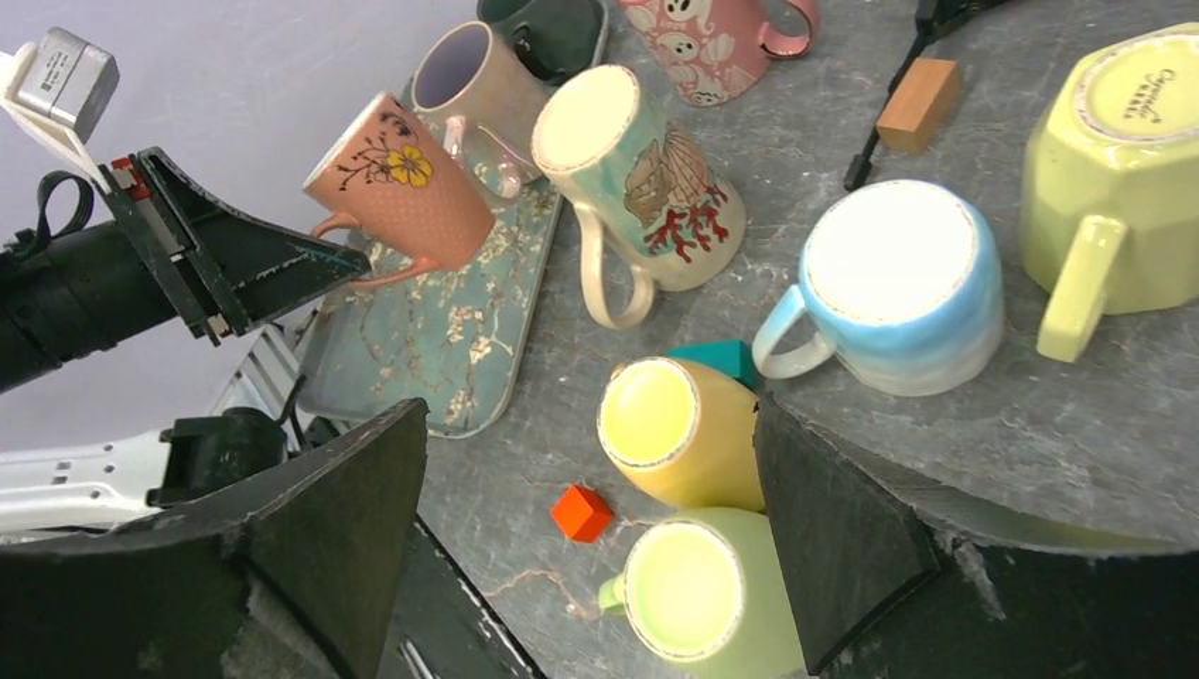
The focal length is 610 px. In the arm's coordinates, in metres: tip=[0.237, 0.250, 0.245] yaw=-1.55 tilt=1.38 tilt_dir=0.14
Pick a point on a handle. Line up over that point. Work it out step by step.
Handle: pixel (1080, 290)
Going straight down, the gripper lands at: (827, 537)
Offset right in the image ≈ 0.132 m
Offset up in the image ≈ 0.077 m
Image right, in the arm's axes = (cos(yaw), sin(yaw)) = (cos(-1.55), sin(-1.55)) = (0.021, -1.000)
Image up, in the arm's axes = (-sin(yaw), cos(yaw)) = (1.000, 0.021)
Move = offset right * image right + offset up * image up = 0.132 * (0.021, -1.000) + 0.077 * (1.000, 0.021) = (0.080, -0.130) m
Target = tip + move = (0.237, 0.250) + (0.080, -0.130) = (0.317, 0.120) m
Length of the move = sqrt(0.080^2 + (-0.130)^2) = 0.153 m
Already lined up (within 0.02 m)? 0.153 >= 0.02, so no
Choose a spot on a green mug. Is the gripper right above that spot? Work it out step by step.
Green mug: pixel (697, 590)
Going straight down, the gripper lands at: (827, 537)
Offset right in the image ≈ -0.034 m
Offset up in the image ≈ -0.031 m
Image right, in the arm's axes = (cos(yaw), sin(yaw)) = (cos(-1.55), sin(-1.55)) = (0.021, -1.000)
Image up, in the arm's axes = (-sin(yaw), cos(yaw)) = (1.000, 0.021)
Move = offset right * image right + offset up * image up = -0.034 * (0.021, -1.000) + (-0.031) * (1.000, 0.021) = (-0.032, 0.033) m
Target = tip + move = (0.237, 0.250) + (-0.032, 0.033) = (0.205, 0.283) m
Length of the move = sqrt((-0.032)^2 + 0.033^2) = 0.046 m
Lined up (within 0.02 m)? 0.046 >= 0.02, so no
